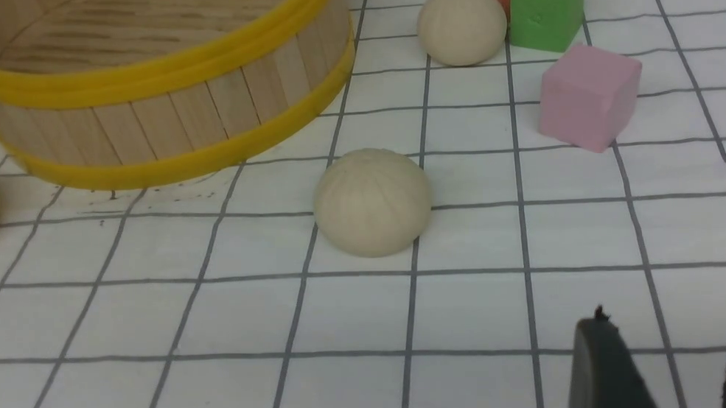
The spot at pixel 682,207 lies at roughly twenty-eight centimetres from the camera.
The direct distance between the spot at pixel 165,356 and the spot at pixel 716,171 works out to twenty-five centimetres.
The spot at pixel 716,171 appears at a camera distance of twenty-nine centimetres.
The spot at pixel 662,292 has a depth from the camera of twenty-five centimetres.
